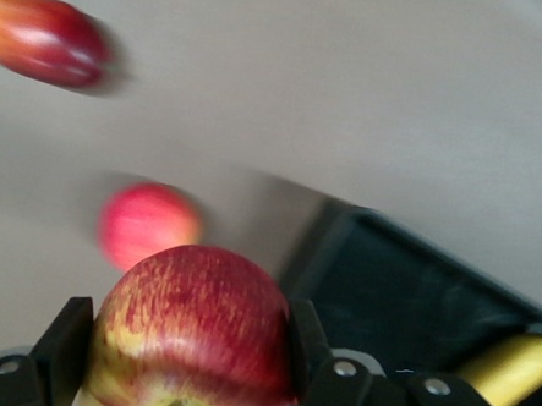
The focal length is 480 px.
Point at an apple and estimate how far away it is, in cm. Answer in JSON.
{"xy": [189, 363], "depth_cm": 12.7}
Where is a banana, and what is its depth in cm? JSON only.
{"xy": [521, 363], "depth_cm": 40.4}
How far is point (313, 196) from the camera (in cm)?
42.5
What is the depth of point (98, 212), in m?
0.430
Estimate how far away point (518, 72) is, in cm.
41.0
